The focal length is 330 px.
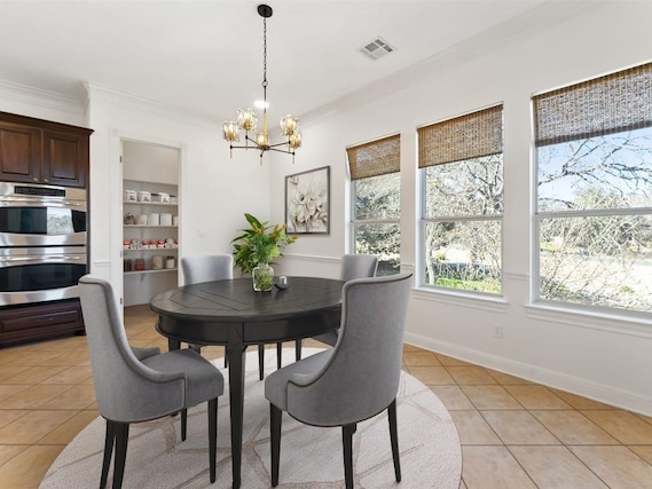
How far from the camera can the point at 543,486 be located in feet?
4.98

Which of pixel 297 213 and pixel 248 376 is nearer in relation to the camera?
pixel 248 376

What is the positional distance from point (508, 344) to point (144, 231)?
208 inches

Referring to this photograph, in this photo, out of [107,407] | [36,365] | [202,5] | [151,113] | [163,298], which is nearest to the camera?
[107,407]

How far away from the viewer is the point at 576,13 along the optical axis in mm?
2354

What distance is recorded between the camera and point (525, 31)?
2626 millimetres

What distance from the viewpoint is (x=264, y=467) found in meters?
1.69

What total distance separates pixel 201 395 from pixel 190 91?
3735 mm

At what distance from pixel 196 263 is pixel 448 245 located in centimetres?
242

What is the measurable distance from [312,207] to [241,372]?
135 inches

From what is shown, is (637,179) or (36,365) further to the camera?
(36,365)

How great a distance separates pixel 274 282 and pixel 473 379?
1.82m

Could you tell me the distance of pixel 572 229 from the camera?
8.24 ft

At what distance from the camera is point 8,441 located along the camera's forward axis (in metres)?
1.98

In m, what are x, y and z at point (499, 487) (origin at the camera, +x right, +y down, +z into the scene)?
(0.82, 1.14, 1.52)

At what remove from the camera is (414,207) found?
352cm

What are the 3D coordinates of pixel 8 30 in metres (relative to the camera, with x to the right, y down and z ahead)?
(-2.72, -1.84, 2.97)

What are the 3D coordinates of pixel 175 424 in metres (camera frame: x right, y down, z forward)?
(-0.93, 1.12, 2.11)

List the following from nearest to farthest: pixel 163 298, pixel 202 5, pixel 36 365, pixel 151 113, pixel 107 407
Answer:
pixel 107 407 → pixel 163 298 → pixel 202 5 → pixel 36 365 → pixel 151 113

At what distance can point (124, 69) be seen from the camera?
11.7 ft

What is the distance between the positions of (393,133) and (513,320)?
2285 millimetres

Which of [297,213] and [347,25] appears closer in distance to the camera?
[347,25]

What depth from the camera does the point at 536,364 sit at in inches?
103
